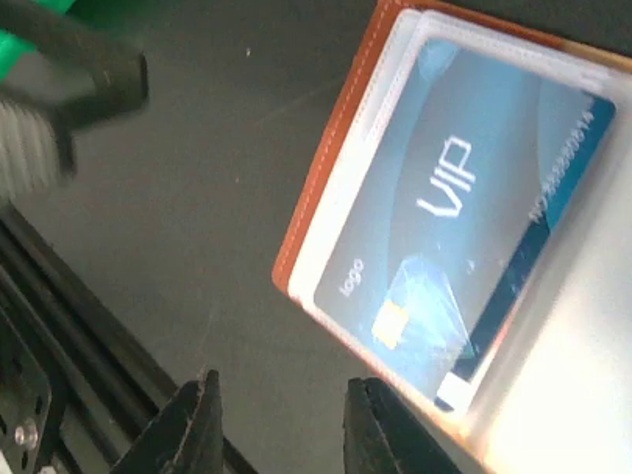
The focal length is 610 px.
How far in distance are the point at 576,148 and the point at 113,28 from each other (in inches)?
9.67

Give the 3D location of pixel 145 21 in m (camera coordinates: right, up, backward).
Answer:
(-0.081, 0.103, -0.281)

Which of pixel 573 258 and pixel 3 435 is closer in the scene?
pixel 573 258

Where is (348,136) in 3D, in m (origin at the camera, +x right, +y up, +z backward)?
(0.010, 0.031, -0.186)

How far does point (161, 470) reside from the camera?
0.212 feet

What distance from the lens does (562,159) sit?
142mm

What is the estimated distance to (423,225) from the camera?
165 millimetres

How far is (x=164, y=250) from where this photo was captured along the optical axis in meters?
0.26

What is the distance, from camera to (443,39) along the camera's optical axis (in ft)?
0.53

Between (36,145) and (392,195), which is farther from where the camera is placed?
(392,195)

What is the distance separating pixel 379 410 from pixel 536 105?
94mm

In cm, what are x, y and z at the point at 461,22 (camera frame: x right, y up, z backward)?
(3.8, 5.6, -16.0)

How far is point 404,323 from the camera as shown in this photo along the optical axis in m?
0.17

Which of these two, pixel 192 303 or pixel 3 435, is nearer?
pixel 192 303

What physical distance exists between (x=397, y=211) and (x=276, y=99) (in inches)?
2.95

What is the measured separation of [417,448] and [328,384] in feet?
0.43

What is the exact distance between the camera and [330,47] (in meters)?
0.20

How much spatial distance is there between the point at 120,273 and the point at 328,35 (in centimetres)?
15.4

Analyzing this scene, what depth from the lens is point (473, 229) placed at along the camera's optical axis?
6.13 inches

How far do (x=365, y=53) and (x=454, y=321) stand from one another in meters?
0.09

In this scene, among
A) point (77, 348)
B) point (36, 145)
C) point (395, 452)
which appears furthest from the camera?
point (77, 348)

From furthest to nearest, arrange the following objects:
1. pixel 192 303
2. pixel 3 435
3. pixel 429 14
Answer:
pixel 3 435
pixel 192 303
pixel 429 14

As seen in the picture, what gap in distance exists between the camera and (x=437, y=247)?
16.2cm
